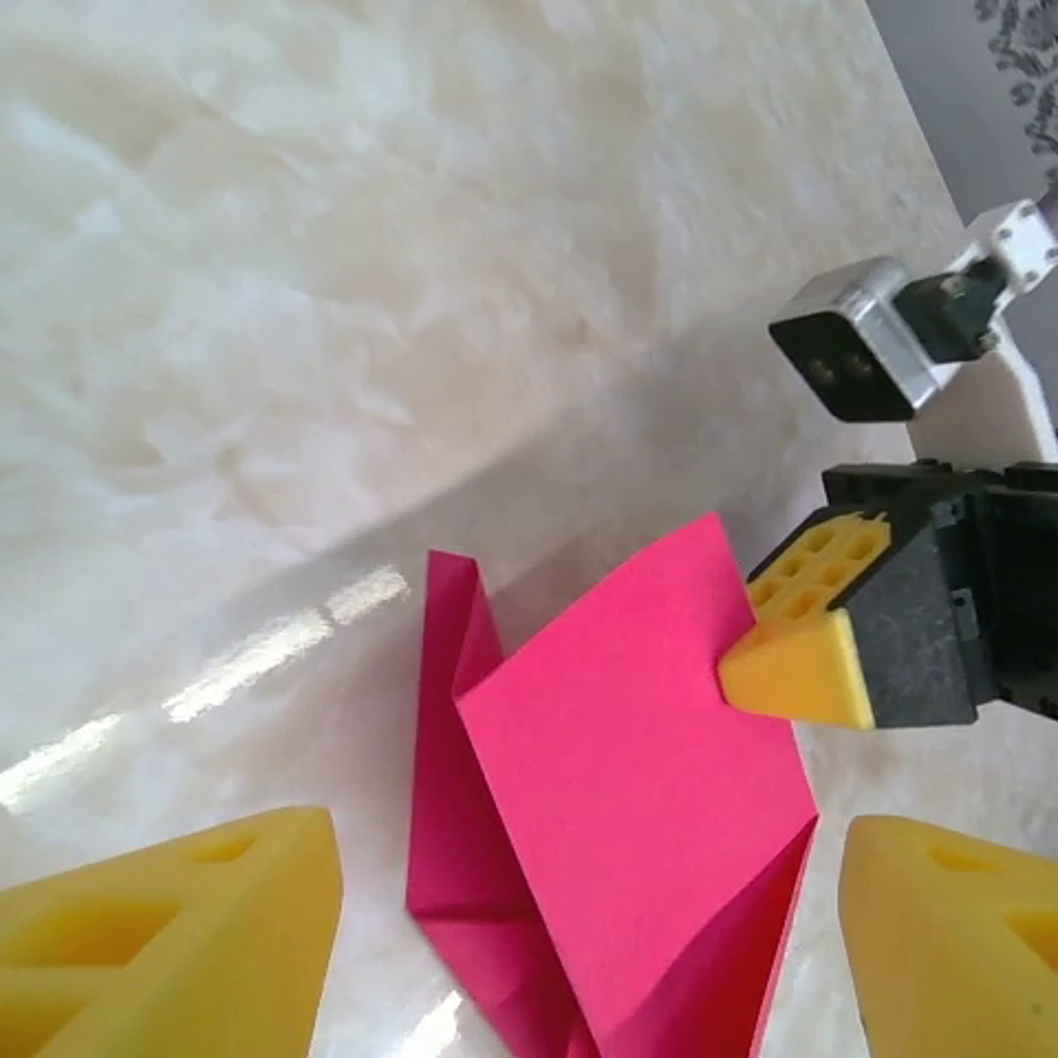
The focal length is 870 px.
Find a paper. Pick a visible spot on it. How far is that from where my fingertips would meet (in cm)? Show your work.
Where the fingertips would meet: at (592, 853), depth ≈ 9.4 cm
Paper: at (616, 825), depth ≈ 20.3 cm
Ahead = object depth - fingertip depth = 20.3 - 9.4 = 10.9 cm
Right of the fingertips ≈ 0.6 cm
Down from the fingertips ≈ 3.3 cm
Distance = √(ahead² + right² + down²) = √(10.9² + 0.6² + 3.3²) = 11.4 cm
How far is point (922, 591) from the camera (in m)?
0.215
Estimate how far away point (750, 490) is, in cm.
34.4
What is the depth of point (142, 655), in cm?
18.6
